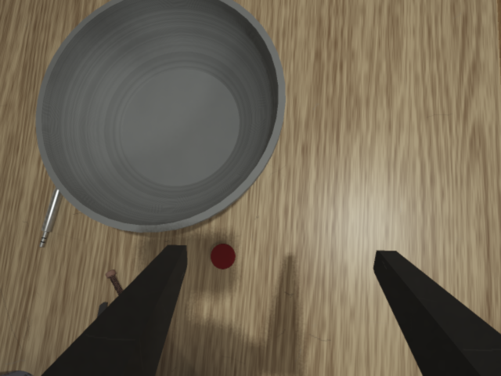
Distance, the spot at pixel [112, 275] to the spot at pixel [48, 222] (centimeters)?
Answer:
Around 7.3cm.
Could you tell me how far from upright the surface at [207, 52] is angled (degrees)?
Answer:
Around 49 deg.
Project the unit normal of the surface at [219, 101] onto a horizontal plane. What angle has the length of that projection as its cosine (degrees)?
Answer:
Around 90 deg.
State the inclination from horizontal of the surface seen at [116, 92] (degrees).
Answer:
Around 40 deg.
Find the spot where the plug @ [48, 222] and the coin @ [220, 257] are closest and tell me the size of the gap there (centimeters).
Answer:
Around 14.1cm.
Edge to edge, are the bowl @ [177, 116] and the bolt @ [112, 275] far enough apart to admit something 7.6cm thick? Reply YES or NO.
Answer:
NO.
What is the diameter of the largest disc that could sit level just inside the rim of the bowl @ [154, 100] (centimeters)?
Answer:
Around 17.4cm.
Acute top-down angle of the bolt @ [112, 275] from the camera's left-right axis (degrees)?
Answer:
Around 57 deg.
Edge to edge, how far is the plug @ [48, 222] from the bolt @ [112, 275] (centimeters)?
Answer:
Around 6.3cm.
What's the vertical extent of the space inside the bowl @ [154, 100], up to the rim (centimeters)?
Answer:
Around 5.1cm.
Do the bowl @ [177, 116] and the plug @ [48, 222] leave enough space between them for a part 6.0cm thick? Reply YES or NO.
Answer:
NO.
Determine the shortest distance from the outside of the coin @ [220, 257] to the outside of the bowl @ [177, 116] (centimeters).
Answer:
Around 3.3cm.
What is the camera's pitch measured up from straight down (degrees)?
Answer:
Around 12 deg.
